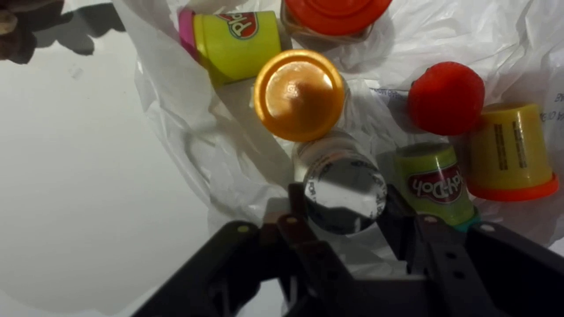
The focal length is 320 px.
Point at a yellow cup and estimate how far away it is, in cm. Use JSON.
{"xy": [512, 176], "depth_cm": 20.1}
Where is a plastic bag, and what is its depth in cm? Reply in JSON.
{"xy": [500, 35], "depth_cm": 20.8}
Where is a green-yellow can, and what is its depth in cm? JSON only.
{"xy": [432, 185], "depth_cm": 21.2}
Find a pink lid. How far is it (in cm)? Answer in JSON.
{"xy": [187, 13], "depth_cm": 18.6}
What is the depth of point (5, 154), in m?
0.265
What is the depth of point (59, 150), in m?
0.262
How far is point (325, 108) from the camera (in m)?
0.178
